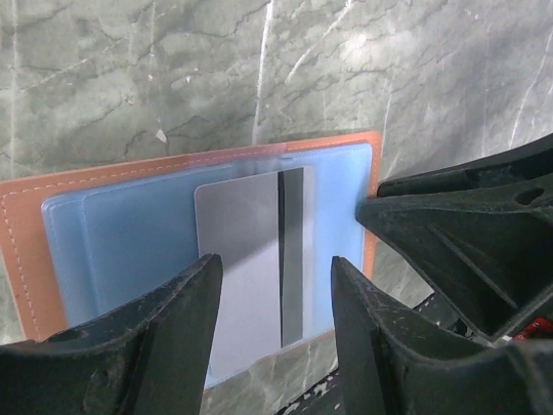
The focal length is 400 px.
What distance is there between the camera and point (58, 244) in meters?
0.13

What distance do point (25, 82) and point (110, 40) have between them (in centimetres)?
2.6

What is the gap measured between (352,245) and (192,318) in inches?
4.55

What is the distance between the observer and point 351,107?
18.2cm

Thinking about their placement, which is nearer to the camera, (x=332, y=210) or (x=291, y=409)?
(x=332, y=210)

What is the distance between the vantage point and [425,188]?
184mm

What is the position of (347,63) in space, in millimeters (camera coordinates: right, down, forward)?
(31, -62, 174)

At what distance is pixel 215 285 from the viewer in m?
0.14

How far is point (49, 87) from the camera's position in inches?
4.52

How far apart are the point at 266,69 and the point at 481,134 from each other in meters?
0.17

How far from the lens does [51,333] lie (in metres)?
0.13

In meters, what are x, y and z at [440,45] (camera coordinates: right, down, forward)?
(0.085, -0.084, 0.206)

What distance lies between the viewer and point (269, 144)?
0.16 m

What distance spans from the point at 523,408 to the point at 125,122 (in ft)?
0.41

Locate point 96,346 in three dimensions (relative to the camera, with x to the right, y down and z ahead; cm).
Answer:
(-3.0, 2.3, 6.7)

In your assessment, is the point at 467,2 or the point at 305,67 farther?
the point at 467,2

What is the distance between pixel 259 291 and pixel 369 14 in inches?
5.06

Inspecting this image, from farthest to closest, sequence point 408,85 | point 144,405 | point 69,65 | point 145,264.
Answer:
point 408,85, point 145,264, point 69,65, point 144,405

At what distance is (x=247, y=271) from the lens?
167 mm

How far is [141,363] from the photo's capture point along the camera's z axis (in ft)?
0.24

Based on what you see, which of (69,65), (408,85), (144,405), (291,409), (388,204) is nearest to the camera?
(144,405)

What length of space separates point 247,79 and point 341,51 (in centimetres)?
4.7

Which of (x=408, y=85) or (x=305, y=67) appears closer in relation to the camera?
(x=305, y=67)
